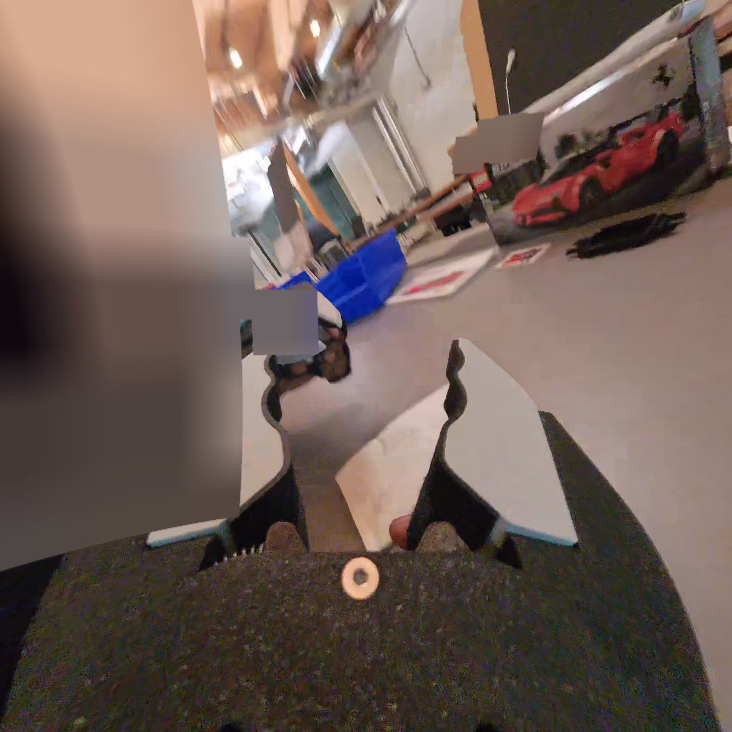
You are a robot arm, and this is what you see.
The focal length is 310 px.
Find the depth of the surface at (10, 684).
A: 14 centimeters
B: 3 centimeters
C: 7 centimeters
A
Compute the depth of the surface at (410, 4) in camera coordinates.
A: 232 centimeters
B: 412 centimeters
B
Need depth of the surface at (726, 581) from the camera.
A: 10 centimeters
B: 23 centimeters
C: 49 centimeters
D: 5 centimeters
A
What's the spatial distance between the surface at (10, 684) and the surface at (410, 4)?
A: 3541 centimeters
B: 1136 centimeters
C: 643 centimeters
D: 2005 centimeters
C
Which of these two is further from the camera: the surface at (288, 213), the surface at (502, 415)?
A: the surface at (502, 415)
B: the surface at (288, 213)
B
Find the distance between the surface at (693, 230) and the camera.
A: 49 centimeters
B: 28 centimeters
B
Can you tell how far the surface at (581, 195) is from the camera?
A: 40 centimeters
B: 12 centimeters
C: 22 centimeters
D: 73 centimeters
A
